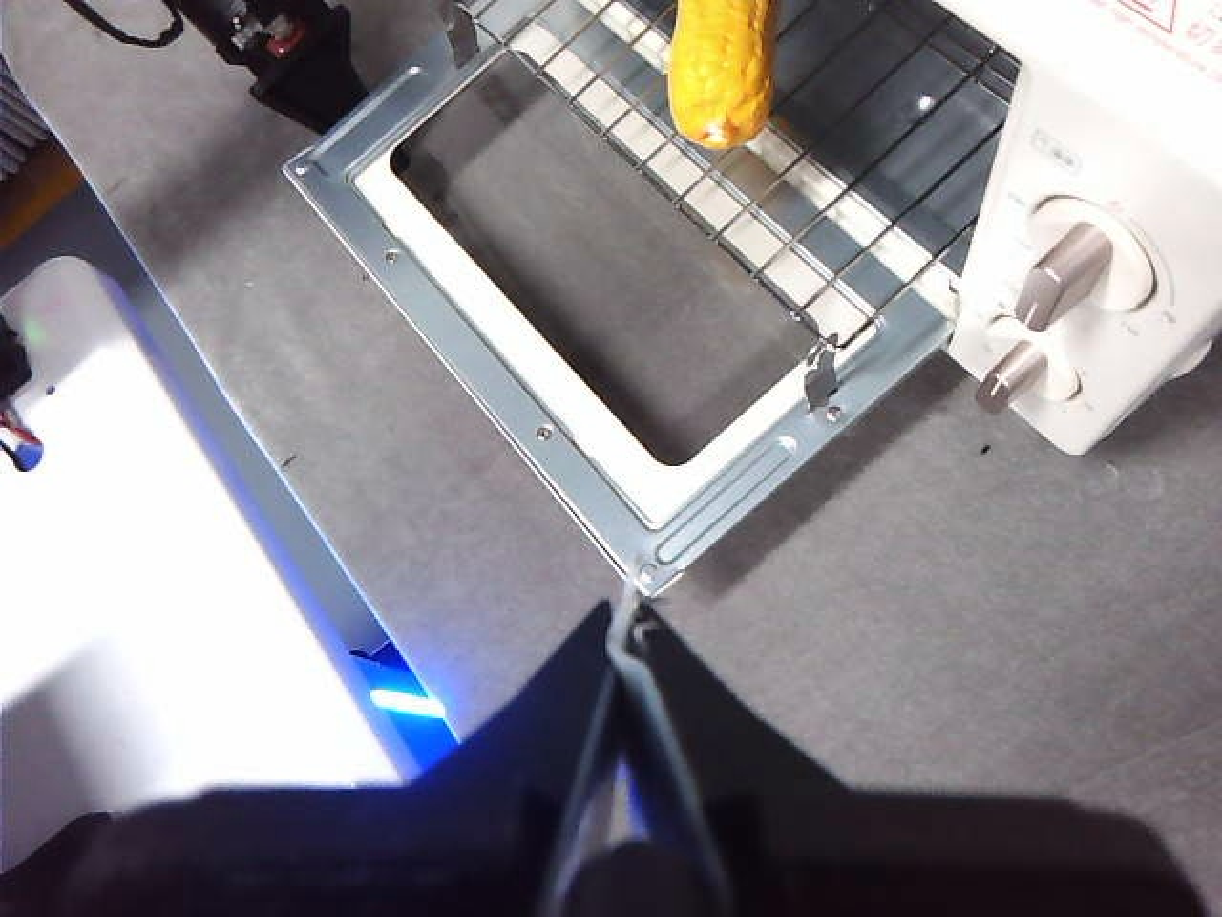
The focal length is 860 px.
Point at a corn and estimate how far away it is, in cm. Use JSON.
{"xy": [720, 65], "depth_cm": 31.2}
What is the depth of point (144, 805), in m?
0.407
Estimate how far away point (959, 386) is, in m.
0.377
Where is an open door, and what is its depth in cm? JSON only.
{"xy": [575, 469], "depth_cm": 36.5}
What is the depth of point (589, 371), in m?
0.419
